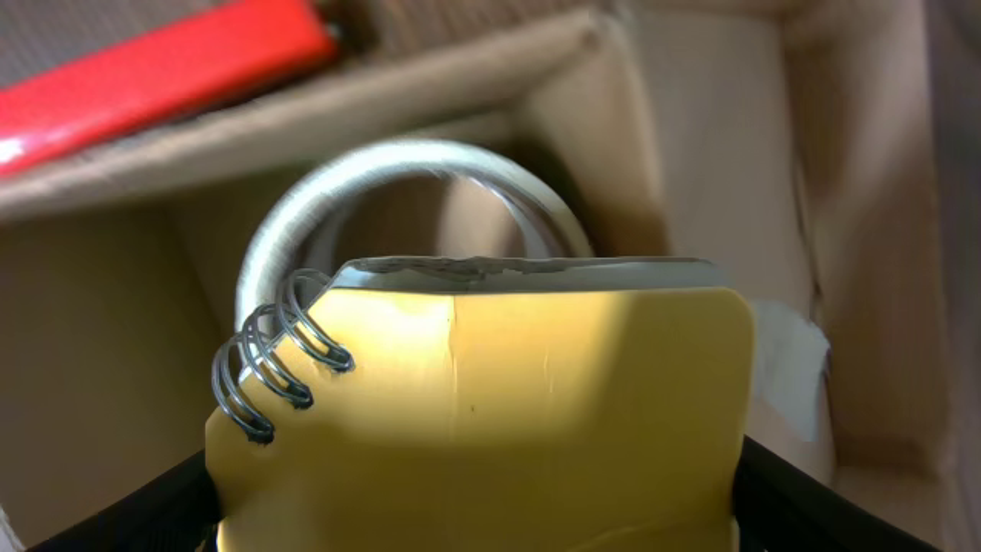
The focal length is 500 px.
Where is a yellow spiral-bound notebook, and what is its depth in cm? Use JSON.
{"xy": [526, 427], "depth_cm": 6.9}
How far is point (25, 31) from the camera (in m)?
0.162
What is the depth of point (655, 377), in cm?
6.9
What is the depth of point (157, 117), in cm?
14.0
